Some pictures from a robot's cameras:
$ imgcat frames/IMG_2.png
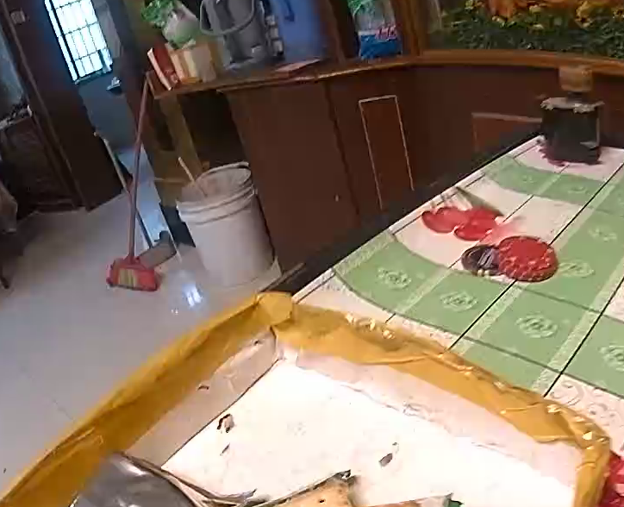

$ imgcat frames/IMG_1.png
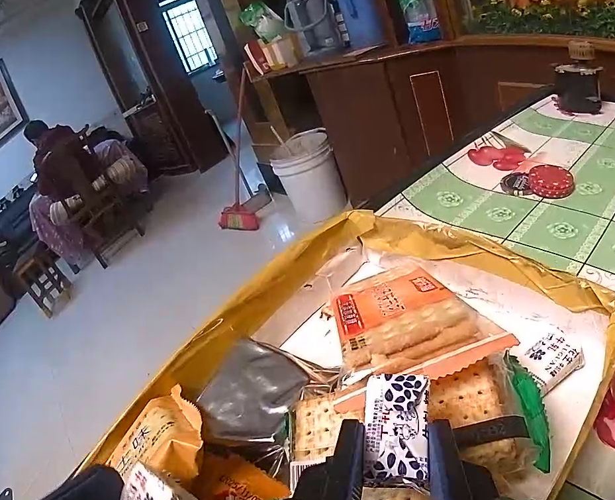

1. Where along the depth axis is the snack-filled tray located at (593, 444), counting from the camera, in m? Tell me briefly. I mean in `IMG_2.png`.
It's about 0.155 m away.
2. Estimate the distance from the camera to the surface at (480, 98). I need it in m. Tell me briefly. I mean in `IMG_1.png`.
About 1.207 m from the camera.
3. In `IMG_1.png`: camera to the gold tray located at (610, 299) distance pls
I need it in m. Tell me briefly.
That's 0.143 m.
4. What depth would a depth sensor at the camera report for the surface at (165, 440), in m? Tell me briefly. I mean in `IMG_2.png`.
It's 0.234 m away.
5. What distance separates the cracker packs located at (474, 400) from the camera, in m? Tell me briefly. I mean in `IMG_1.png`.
Approximately 0.132 m.
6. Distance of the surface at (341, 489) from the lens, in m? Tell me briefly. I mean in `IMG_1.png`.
Roughly 0.078 m.
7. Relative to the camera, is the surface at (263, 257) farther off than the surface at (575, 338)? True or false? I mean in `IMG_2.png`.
True.
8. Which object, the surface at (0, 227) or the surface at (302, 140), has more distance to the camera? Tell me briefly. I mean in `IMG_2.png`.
I'd go with the surface at (0, 227).
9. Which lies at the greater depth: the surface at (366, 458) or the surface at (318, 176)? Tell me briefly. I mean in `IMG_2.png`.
Farther: the surface at (318, 176)
